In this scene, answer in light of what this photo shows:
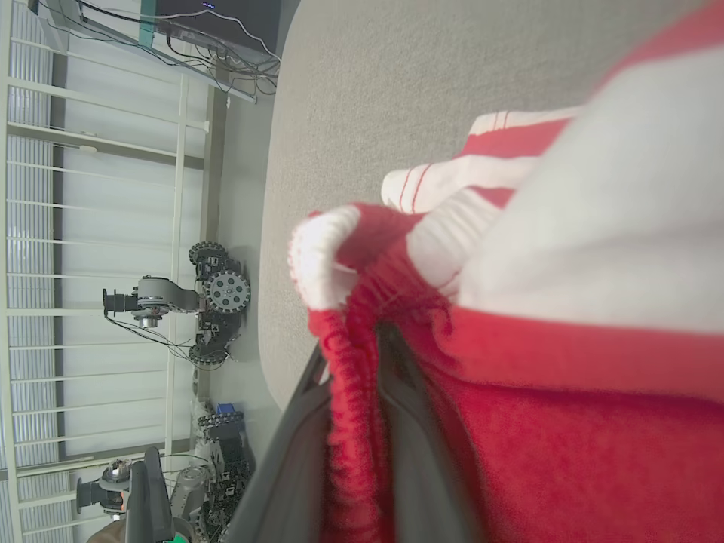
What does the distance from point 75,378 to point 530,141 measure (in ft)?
8.38

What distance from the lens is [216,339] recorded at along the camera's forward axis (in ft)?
5.58

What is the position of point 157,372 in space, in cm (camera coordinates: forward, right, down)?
(215.0, -123.1, 60.4)

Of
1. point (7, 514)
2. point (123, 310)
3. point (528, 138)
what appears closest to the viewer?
point (528, 138)

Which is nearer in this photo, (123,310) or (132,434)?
(123,310)

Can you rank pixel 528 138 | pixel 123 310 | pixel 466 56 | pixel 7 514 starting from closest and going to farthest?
pixel 528 138 < pixel 466 56 < pixel 123 310 < pixel 7 514

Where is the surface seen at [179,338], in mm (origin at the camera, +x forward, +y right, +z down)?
(2064, -1039, 381)

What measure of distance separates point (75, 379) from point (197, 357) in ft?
2.68

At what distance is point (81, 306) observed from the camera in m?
1.94

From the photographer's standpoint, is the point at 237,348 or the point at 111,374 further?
the point at 111,374

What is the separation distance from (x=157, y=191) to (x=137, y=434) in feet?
4.80

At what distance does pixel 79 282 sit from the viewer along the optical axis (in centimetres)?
191.9

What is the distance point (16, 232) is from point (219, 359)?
1.14 m

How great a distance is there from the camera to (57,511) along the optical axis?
200.3 cm

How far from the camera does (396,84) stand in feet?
0.74

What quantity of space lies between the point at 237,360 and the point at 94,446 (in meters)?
1.17

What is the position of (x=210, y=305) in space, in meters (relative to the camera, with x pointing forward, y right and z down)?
(1.515, -0.627, 0.140)

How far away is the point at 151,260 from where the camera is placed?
2.06m

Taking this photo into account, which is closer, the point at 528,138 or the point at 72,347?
the point at 528,138

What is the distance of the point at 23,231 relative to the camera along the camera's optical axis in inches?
68.95

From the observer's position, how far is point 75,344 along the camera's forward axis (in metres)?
1.94

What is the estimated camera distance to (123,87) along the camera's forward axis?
1823 mm

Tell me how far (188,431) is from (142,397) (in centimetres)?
37.1
